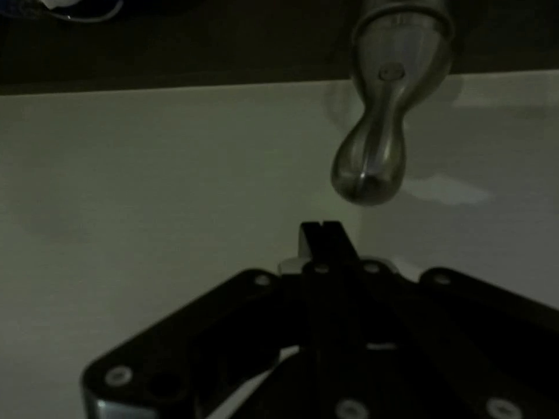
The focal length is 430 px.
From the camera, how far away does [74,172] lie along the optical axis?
39.7 centimetres

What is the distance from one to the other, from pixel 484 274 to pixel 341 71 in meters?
0.18

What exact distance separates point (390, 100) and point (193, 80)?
233mm

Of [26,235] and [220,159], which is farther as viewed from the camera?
[26,235]

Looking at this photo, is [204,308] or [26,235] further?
[26,235]

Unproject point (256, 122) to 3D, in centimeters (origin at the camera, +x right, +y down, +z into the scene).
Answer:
(-2.0, -7.3, 35.5)

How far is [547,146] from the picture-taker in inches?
11.33

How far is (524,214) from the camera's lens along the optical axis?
0.28 meters

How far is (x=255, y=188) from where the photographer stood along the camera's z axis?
13.34 inches

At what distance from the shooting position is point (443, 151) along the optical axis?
1.002ft

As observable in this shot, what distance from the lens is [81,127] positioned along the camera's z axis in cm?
41.1

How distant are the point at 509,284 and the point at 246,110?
0.23m

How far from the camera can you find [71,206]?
387 millimetres

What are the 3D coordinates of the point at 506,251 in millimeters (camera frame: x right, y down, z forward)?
(141, 26, 277)

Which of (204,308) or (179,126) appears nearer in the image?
(204,308)

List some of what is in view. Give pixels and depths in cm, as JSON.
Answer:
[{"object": "upright handle", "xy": [381, 137], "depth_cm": 18.7}]

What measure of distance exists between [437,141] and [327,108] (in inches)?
3.35

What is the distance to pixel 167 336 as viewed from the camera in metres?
0.10
